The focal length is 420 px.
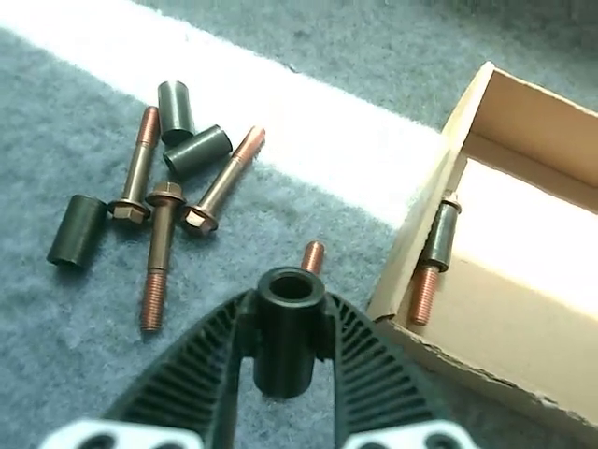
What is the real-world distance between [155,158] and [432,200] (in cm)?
15.0

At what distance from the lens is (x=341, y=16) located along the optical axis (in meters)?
0.30

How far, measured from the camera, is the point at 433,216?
0.18m

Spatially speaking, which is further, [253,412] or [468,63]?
[468,63]

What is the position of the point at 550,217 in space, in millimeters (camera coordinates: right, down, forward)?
(142, -4, 250)

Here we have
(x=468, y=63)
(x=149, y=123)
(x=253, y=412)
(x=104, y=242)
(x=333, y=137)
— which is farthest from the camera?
(x=468, y=63)

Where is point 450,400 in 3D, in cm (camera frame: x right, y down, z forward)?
(6.8, 8.5, 20.5)

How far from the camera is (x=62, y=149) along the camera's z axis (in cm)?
22.9

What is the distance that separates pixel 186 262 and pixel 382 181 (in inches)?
4.69

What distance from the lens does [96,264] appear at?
0.21 m

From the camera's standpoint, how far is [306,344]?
0.12 m

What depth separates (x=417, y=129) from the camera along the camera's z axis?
0.27 meters

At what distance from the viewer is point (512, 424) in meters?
0.20

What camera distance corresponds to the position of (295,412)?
0.19 m

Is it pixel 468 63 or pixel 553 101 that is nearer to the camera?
pixel 553 101

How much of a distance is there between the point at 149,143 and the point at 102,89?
2.02 inches

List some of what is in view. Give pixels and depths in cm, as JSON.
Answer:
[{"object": "held sleeve", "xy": [286, 351], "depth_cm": 11.4}]
